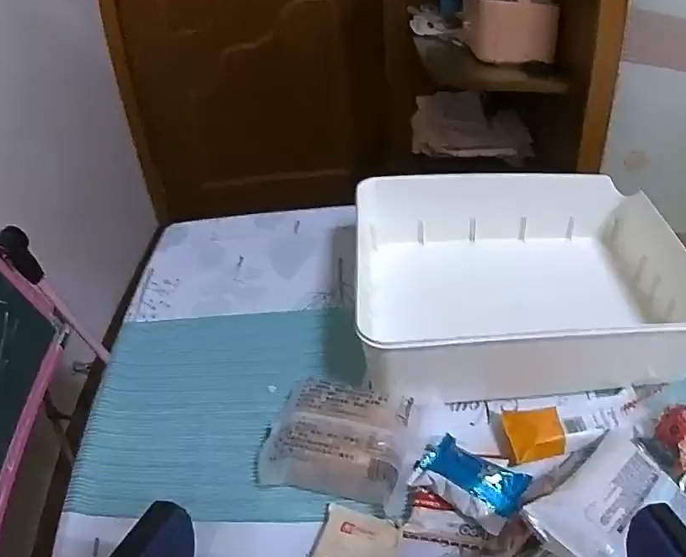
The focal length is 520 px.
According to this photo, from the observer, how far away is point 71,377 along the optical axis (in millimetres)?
1240

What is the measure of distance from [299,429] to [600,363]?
0.246 m

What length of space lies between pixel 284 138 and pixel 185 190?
1.370ft

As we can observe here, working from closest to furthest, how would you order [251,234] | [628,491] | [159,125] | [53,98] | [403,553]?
[628,491] < [403,553] < [251,234] < [53,98] < [159,125]

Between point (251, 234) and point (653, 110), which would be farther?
point (653, 110)

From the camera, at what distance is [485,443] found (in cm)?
38.8

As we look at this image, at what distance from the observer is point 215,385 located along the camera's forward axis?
1.538 ft

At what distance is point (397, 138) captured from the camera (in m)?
1.615

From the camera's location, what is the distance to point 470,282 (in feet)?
1.780

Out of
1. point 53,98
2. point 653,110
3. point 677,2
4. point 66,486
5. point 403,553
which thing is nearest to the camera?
point 403,553

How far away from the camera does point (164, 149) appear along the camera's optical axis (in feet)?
5.623

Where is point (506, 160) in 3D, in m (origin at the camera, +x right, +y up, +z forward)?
(0.416, 0.317, 1.285)

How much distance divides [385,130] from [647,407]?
1.430 metres

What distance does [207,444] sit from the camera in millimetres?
417

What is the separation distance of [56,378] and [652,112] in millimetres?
1508

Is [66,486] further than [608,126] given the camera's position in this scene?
Yes

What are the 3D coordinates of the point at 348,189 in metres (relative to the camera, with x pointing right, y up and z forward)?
(0.015, 0.314, 1.804)

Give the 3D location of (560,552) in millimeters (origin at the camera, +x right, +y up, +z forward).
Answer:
(125, -157, 251)

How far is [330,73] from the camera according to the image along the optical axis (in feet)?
5.071

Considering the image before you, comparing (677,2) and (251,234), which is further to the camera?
(677,2)

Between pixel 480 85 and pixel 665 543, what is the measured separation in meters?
1.037

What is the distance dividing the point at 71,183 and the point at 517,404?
4.358ft

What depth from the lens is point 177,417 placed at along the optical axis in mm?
443
